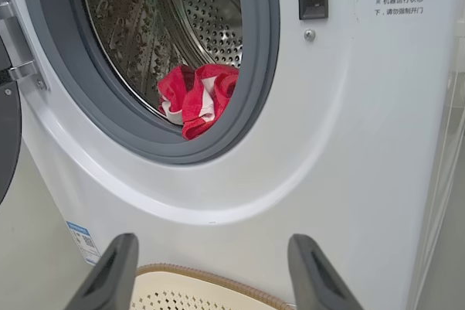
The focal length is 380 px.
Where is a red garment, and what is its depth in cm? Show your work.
Pixel: (195, 92)
Endpoints: (168, 118), (227, 66)
Apparent size = sqrt((227 - 168)^2 + (118 - 66)^2) = 79 px
True size: about 9.7 cm
Depth = focal length * true size / apparent size = 380 * 9.7 / 79 = 46.7 cm
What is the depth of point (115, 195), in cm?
52.4
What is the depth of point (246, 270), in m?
0.446
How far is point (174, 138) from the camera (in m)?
0.440
